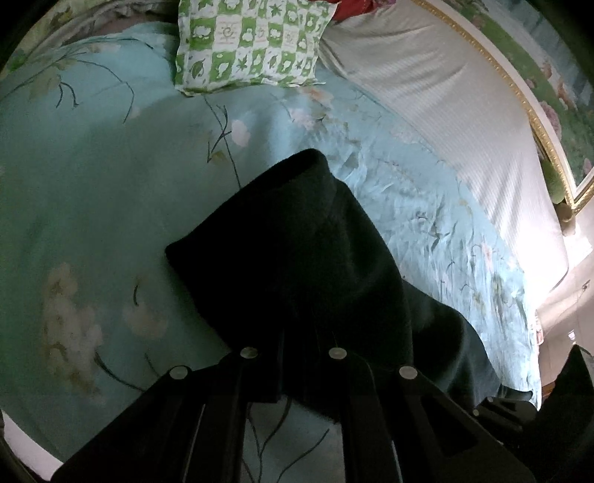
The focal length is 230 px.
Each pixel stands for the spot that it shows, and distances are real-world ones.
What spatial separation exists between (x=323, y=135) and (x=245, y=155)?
164mm

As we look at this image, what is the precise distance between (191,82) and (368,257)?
310mm

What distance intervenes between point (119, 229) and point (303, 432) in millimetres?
174

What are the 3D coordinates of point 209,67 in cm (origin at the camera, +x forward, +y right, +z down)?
(22.1, -11.2, -24.5)

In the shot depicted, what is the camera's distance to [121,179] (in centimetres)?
12.6

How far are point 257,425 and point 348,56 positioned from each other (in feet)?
2.407

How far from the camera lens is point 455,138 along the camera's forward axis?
45.8 centimetres

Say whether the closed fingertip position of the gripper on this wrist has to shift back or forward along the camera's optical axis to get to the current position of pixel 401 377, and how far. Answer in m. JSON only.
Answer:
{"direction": "back", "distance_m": 0.068}

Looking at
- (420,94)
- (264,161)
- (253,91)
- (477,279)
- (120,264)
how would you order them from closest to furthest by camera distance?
(120,264) → (264,161) → (253,91) → (477,279) → (420,94)

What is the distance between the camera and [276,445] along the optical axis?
4.03 inches

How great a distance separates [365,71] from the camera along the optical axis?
45.6 centimetres

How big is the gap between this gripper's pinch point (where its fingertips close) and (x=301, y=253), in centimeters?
3.3

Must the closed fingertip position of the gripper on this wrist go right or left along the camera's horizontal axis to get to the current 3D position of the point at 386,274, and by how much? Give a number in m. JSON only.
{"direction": "right", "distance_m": 0.068}

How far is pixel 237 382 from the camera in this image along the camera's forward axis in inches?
2.51

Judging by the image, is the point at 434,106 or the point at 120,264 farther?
the point at 434,106

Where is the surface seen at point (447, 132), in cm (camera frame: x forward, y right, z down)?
(46.1, 42.7, -31.9)

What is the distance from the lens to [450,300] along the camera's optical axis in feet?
0.914

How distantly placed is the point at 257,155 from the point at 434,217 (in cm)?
34.6

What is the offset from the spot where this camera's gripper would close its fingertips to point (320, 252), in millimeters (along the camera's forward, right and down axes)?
(1, 16, -33)

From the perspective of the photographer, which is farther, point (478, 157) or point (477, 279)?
point (478, 157)

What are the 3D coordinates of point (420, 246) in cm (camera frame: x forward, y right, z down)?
(30.0, 18.9, -0.4)

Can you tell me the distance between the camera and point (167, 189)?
146 mm

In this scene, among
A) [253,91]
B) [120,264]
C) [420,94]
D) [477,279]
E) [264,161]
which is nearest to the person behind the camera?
[120,264]

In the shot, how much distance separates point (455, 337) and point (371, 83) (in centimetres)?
61.4

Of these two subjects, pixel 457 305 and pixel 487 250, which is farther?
pixel 487 250

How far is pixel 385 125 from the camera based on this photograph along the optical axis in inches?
17.97

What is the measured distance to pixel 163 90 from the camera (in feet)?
0.633
